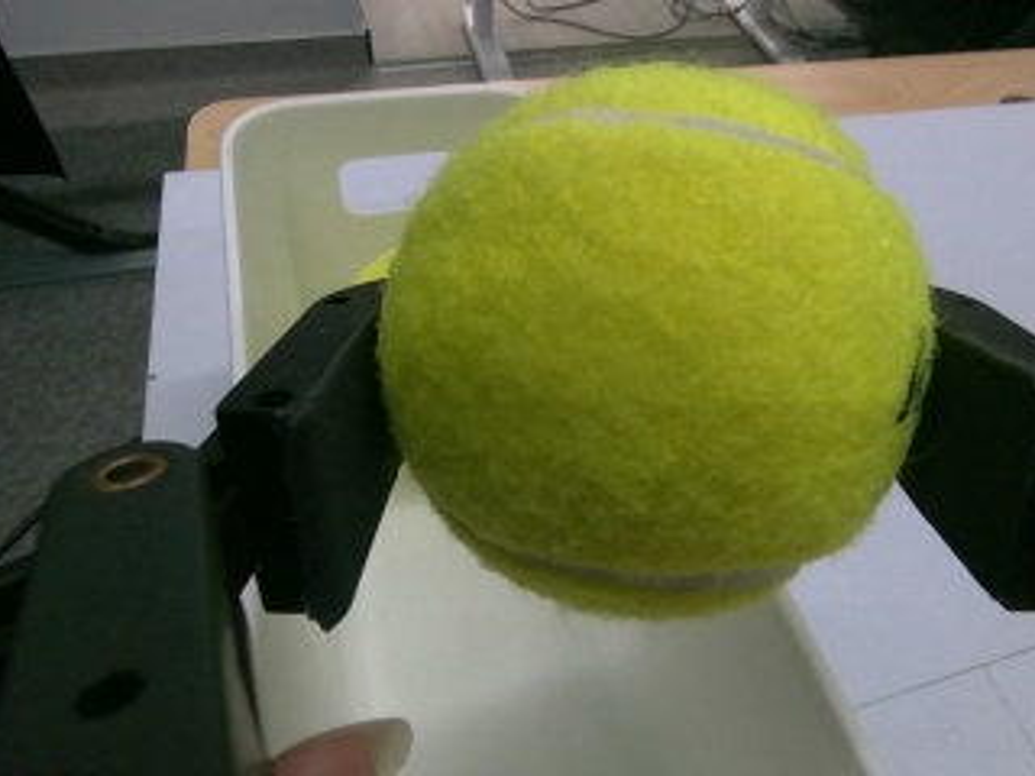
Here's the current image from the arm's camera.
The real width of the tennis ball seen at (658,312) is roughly 6.6 cm.
